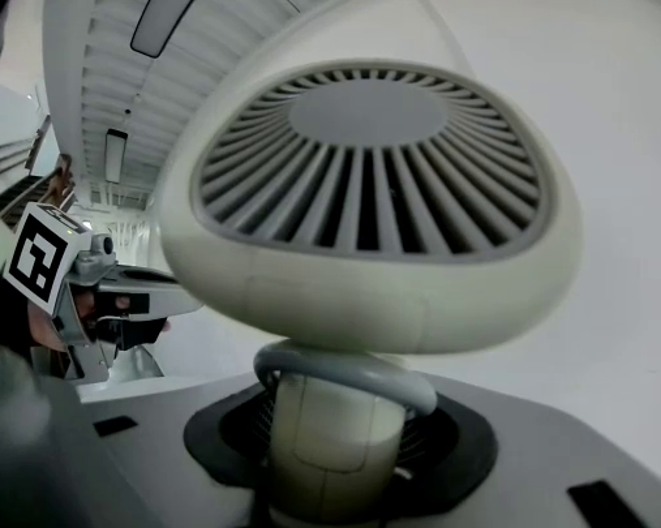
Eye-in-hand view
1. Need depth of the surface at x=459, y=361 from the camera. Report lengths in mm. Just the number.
256
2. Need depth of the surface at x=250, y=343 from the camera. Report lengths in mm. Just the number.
568
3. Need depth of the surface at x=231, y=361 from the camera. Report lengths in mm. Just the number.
622
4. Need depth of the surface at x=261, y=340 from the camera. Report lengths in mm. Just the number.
540
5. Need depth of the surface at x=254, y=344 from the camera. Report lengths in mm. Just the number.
557
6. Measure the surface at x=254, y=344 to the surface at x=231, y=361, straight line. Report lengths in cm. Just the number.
17.3
